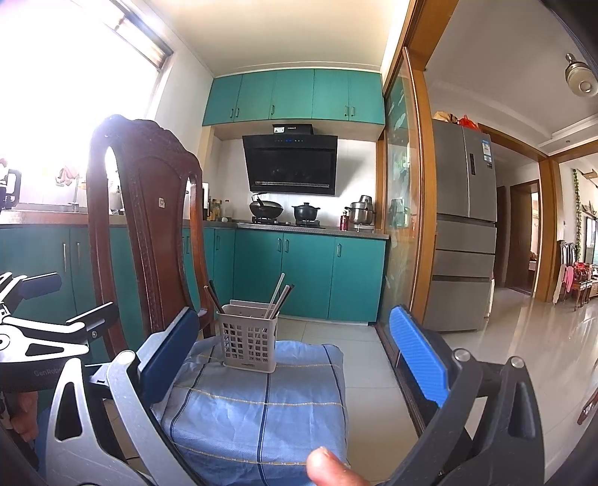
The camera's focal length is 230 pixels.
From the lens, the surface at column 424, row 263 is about 1187 mm away.
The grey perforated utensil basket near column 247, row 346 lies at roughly 505 mm from the camera.
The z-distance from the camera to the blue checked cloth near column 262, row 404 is 384 mm.
